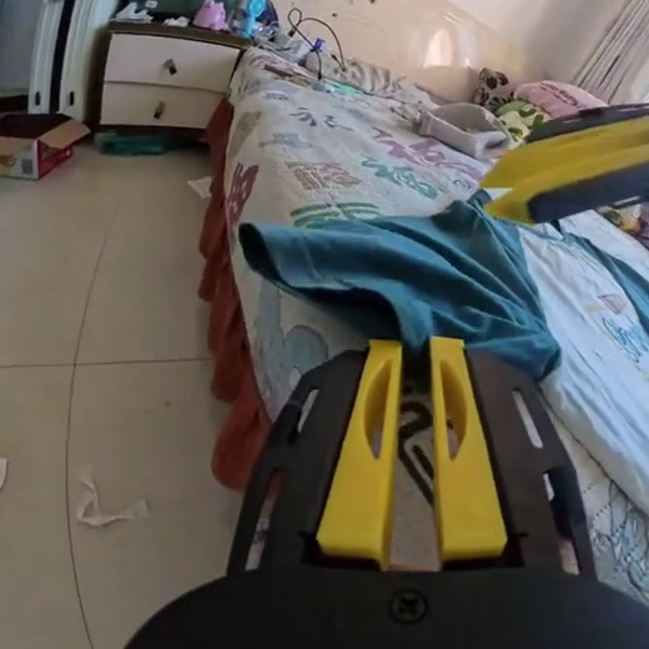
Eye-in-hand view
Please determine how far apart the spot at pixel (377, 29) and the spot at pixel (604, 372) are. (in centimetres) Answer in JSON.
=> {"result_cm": 221}
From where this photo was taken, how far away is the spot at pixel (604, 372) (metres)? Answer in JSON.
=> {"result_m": 0.25}
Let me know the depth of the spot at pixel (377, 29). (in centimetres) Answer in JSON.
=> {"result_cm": 160}
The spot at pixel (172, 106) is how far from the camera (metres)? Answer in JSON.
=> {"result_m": 1.28}
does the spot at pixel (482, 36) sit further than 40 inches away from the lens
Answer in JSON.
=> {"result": true}
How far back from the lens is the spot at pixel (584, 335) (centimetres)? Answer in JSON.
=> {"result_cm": 30}
